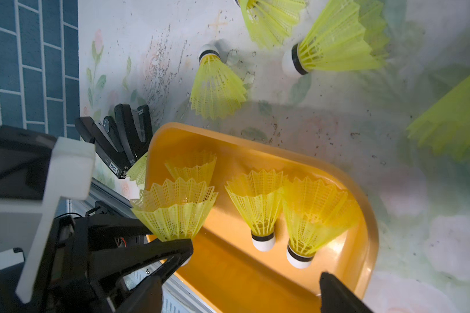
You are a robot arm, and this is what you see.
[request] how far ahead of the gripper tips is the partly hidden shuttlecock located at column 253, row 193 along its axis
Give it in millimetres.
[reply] 107mm
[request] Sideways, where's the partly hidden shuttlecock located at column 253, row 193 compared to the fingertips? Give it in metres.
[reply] right by 0.018m
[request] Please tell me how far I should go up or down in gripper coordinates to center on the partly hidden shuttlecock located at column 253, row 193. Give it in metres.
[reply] down by 0.022m
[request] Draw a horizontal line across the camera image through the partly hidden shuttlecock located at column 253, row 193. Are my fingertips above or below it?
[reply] below
